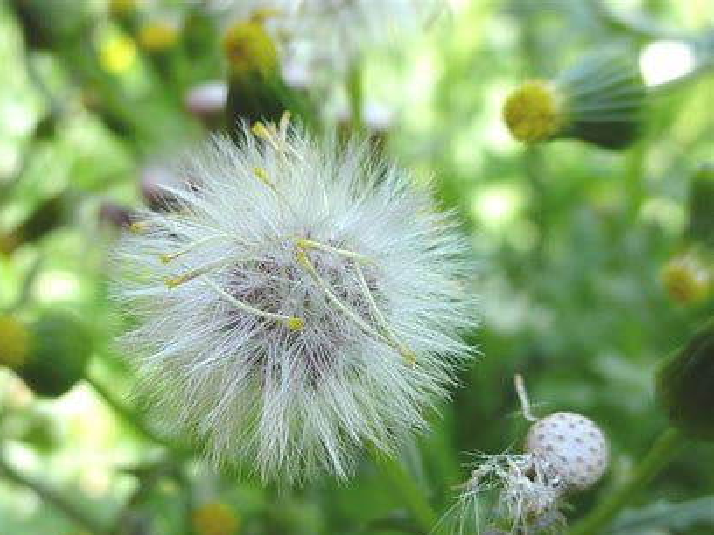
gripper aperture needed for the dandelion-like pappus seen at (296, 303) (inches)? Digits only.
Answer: 0.7
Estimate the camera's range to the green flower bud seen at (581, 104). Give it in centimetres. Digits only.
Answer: 10.6
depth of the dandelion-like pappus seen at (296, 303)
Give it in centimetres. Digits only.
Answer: 9.5
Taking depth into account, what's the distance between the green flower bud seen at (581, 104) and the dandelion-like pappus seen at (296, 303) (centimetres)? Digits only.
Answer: 2.4
